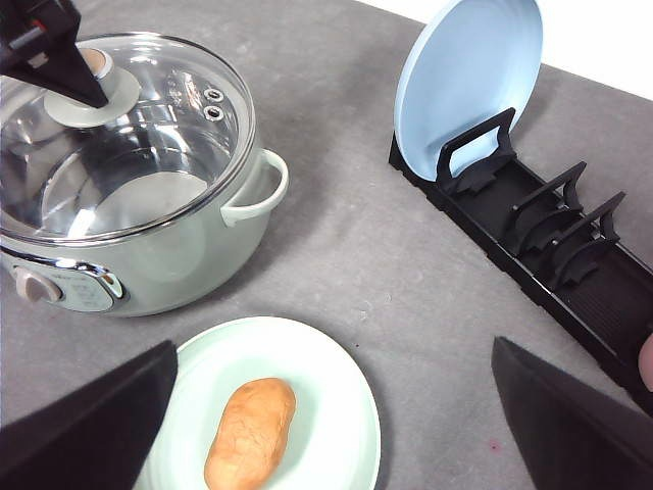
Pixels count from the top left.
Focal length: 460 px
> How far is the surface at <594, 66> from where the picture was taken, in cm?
65.5
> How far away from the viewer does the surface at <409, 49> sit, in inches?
27.3
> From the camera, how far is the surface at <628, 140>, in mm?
599
